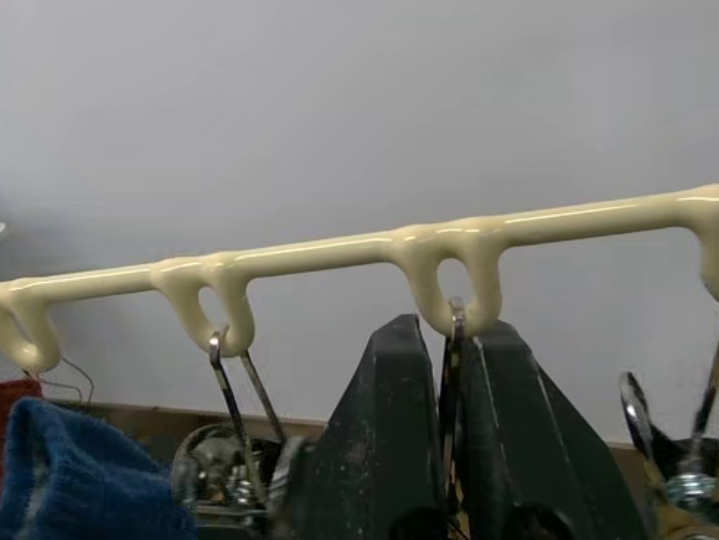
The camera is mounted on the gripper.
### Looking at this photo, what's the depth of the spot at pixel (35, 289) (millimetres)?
The depth is 124 millimetres.

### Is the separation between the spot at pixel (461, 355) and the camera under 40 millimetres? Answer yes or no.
no

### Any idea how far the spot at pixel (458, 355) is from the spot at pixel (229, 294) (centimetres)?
roughly 4.8 centimetres

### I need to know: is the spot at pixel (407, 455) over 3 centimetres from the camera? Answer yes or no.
yes

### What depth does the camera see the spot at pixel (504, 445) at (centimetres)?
Maybe 6.5 centimetres.

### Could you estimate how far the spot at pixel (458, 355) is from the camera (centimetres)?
Looks like 8.8 centimetres.

